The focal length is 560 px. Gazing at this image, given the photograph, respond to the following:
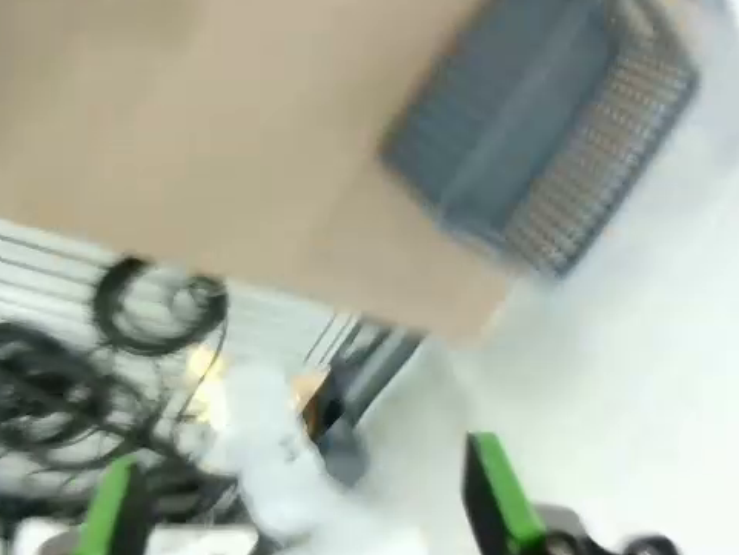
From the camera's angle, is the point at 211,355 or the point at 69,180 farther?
the point at 211,355

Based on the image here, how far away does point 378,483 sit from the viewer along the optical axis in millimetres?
2071

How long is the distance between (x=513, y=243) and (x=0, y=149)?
533 millimetres

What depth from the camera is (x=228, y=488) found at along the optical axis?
37.42 inches

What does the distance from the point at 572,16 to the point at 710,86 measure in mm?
1567

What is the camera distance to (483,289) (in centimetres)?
73.8

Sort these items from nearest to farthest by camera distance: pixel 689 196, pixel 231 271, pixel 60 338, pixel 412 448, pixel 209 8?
1. pixel 209 8
2. pixel 231 271
3. pixel 60 338
4. pixel 689 196
5. pixel 412 448

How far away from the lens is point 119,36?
377 mm

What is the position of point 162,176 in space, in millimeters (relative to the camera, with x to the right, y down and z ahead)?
(-181, -91, 462)

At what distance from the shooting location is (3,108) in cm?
36.1

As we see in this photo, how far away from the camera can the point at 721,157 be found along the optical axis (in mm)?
1476

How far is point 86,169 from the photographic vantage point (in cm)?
42.5

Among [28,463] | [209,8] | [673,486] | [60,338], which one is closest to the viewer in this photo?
[209,8]

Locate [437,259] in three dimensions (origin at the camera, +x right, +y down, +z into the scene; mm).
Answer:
(82, -23, 669)

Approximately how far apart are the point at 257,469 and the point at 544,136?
55.4cm

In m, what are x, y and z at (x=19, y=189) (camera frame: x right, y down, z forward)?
(-0.295, -0.080, 0.404)

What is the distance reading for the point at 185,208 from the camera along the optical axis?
19.25 inches

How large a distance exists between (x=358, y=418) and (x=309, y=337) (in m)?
1.433

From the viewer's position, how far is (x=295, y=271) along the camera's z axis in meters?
0.586

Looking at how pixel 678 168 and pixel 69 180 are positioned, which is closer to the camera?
pixel 69 180

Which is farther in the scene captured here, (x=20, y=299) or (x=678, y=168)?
(x=678, y=168)

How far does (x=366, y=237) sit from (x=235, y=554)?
0.785 m

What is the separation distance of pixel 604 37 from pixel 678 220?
1.197m
